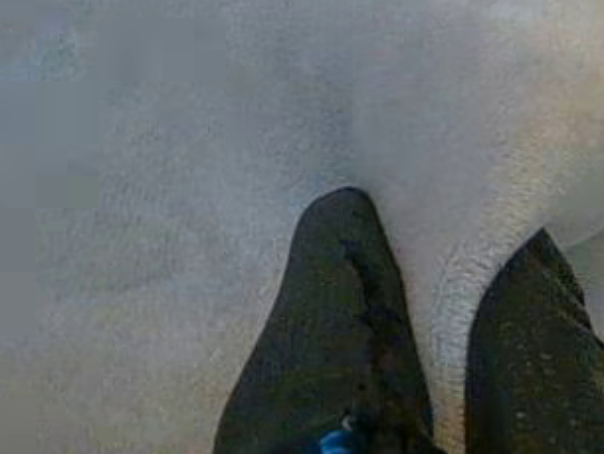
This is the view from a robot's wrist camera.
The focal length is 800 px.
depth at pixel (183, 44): 4.8 inches
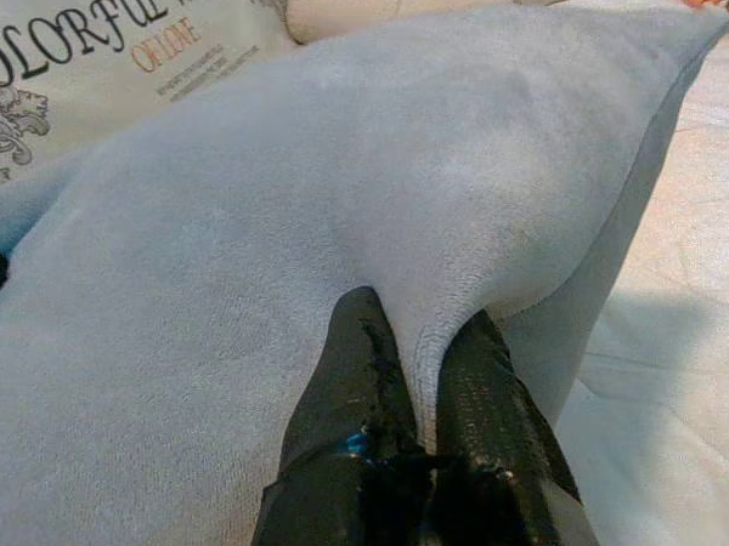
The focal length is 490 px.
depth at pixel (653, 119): 6.4 inches
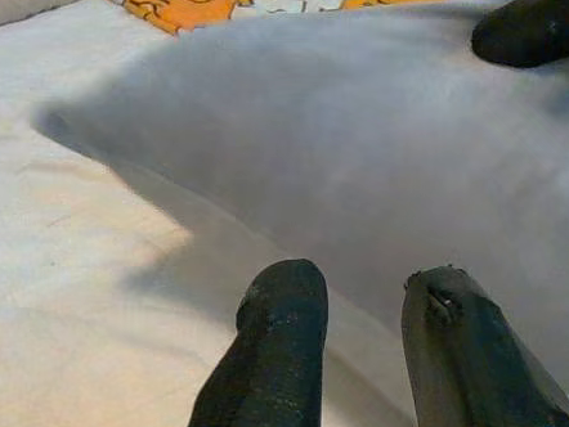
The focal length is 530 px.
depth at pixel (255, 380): 2.5 inches
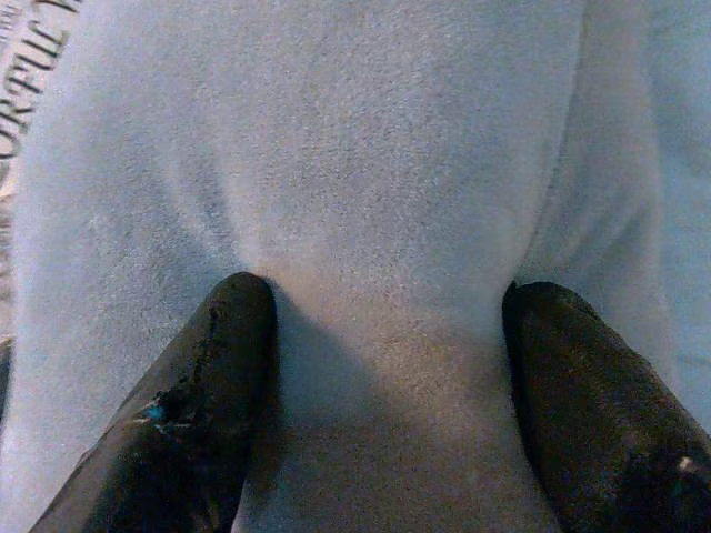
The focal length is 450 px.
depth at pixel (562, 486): 2.9 inches
